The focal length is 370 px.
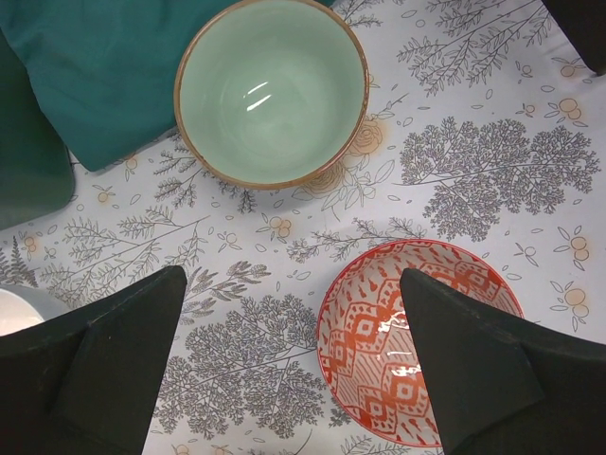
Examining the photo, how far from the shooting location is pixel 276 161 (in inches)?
10.41

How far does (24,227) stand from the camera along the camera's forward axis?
1.037ft

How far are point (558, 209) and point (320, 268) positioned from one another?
170 millimetres

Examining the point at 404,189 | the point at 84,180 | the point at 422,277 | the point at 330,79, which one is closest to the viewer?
the point at 422,277

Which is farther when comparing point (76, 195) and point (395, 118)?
point (76, 195)

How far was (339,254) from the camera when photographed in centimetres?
27.5

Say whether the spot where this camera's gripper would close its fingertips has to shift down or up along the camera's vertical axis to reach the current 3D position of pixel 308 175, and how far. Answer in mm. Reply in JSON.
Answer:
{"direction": "up", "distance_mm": 50}

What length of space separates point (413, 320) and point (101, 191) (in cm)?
27.3

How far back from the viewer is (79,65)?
26.9 centimetres

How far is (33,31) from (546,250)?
0.403 meters

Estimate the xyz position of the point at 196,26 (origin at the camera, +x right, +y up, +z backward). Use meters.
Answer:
(-0.070, 0.144, -0.260)

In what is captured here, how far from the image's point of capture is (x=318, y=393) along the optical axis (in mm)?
273

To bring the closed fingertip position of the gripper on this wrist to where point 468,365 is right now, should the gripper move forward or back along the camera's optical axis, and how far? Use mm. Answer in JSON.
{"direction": "back", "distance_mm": 56}

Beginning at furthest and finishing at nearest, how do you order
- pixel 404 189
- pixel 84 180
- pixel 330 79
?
pixel 84 180 → pixel 404 189 → pixel 330 79

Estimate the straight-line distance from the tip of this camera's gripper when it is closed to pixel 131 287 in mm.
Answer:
60

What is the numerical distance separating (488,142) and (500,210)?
0.049 metres

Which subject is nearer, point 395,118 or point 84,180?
point 395,118

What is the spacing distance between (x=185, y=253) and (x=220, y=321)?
6.0cm

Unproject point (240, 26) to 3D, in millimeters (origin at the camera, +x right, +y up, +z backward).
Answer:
(-35, 130, -234)

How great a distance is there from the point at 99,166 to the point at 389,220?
0.231m

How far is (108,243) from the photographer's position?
303 mm

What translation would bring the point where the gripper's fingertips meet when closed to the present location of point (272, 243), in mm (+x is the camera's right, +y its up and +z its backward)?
(-16, 9, -133)

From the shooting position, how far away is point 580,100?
0.833 ft

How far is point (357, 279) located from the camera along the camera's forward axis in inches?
9.44

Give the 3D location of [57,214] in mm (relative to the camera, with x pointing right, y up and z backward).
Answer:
(-202, 14, -311)

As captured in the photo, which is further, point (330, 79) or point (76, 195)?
point (76, 195)

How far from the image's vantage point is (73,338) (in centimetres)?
7.8
